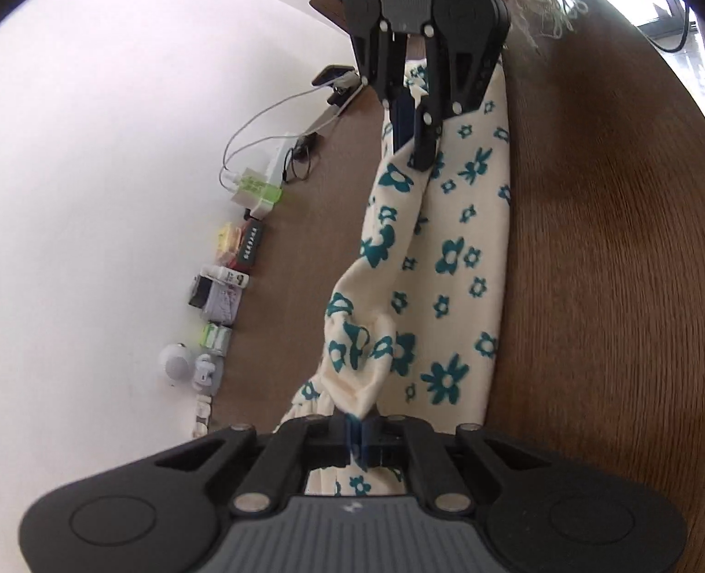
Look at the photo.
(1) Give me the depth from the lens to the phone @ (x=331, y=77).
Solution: ~554 millimetres
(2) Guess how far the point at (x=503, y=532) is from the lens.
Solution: ~42 millimetres
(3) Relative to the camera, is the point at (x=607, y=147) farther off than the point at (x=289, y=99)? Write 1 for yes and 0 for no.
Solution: 0
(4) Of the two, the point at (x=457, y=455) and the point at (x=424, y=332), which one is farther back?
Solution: the point at (x=424, y=332)
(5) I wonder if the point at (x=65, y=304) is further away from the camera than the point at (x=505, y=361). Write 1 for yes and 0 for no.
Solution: 1
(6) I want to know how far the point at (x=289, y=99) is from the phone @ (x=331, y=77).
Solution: ~411 millimetres
